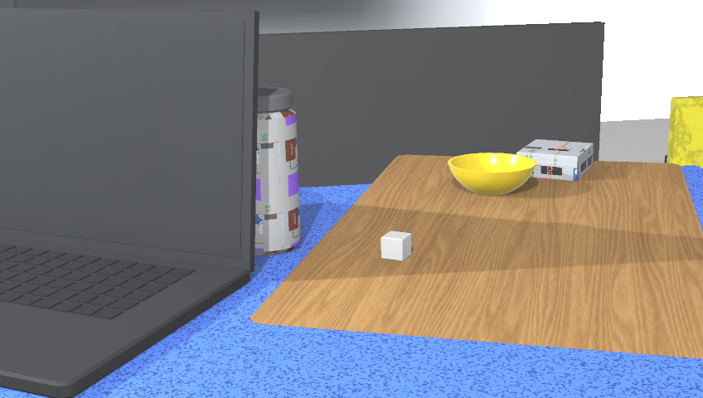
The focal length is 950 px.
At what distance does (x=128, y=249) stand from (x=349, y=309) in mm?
225

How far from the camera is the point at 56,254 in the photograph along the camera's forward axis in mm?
831

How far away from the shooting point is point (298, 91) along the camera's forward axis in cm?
138.3

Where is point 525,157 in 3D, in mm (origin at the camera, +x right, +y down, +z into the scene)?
(195, -46, 1068)

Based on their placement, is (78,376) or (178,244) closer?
(78,376)

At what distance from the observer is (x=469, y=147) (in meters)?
1.44

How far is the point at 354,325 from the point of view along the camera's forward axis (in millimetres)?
696

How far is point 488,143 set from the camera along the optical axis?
1444mm

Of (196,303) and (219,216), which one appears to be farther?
(219,216)

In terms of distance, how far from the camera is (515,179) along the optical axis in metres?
1.01

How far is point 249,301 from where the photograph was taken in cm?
74.8

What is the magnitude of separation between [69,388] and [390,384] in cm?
20.1

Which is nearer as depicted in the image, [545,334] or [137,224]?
[545,334]

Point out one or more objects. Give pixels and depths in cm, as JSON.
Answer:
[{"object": "bowl", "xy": [492, 179], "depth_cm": 100.8}, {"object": "box", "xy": [559, 158], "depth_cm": 108.6}]

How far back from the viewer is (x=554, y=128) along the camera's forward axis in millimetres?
1453

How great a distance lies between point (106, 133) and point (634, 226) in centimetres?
49.9

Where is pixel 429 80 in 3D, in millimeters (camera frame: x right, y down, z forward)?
(116, -175, 1407)

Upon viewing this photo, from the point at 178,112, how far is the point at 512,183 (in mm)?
390
